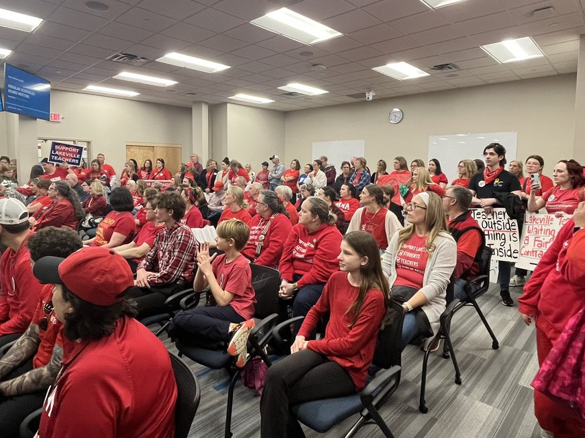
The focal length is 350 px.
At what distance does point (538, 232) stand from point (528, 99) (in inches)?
241

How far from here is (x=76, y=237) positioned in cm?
182

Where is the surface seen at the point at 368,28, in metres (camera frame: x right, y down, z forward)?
(1.12, -2.85, 5.05)

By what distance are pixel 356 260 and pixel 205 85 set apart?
803cm

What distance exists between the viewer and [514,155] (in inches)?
344

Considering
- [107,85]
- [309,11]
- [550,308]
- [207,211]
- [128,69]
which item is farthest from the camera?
[107,85]

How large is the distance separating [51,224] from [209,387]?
104 inches

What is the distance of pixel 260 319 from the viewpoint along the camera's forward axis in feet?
8.21

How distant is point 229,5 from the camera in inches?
168

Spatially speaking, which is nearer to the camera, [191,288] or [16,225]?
[16,225]

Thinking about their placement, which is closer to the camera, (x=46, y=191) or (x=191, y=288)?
(x=191, y=288)

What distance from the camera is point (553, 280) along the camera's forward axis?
5.68ft

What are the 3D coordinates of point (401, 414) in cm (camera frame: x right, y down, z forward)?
(67, 121, 233)

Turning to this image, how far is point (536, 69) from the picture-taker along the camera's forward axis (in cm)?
742

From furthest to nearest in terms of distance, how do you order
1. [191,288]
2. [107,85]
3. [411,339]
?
1. [107,85]
2. [191,288]
3. [411,339]

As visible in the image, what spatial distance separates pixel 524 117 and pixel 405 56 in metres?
4.05

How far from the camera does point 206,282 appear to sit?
2.64 metres

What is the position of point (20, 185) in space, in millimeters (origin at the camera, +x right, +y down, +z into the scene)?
(-6540, -810, 7951)

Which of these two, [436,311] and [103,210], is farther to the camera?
[103,210]

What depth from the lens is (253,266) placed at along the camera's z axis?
8.70ft

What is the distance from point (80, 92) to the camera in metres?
9.39

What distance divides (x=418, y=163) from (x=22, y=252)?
6.12 meters

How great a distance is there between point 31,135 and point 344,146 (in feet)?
29.4
